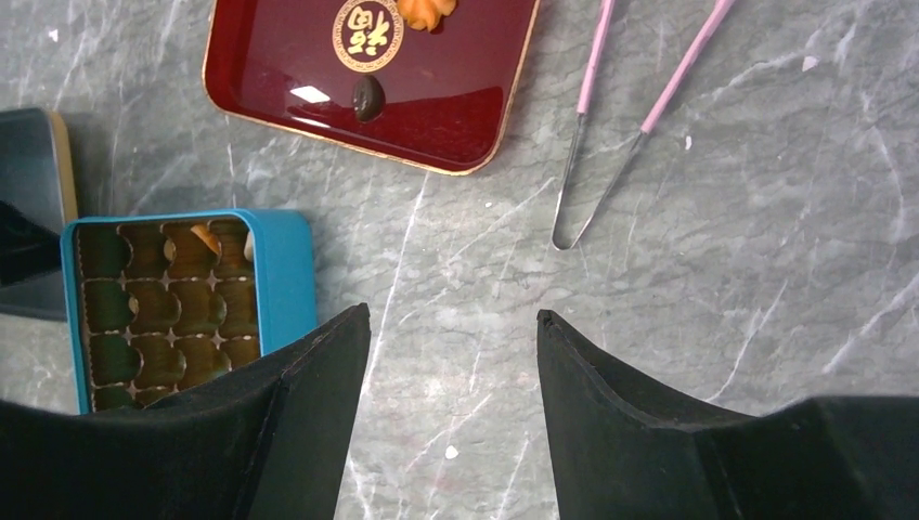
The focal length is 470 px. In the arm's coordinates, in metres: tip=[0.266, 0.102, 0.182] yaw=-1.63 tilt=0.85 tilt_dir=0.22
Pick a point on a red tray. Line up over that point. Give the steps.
Red tray: at (282, 54)
Where the gripper would land: (540, 269)
Error right in the image ≈ -0.194 m
Error up in the image ≈ 0.159 m
Image right, in the arm's axes = (cos(yaw), sin(yaw)) = (cos(-1.63), sin(-1.63)) = (-0.059, -0.998)
Image up, in the arm's axes = (-sin(yaw), cos(yaw)) = (0.998, -0.059)
Move = error right × image right + error up × image up = -0.194 × (-0.059, -0.998) + 0.159 × (0.998, -0.059) = (0.170, 0.184) m
Goal = tip + move = (0.266, 0.102) + (0.170, 0.184) = (0.436, 0.286) m
Length of the move = √(0.170² + 0.184²) = 0.251 m
Lined up before moving (within 0.02 m)? 0.251 ≥ 0.02, so no
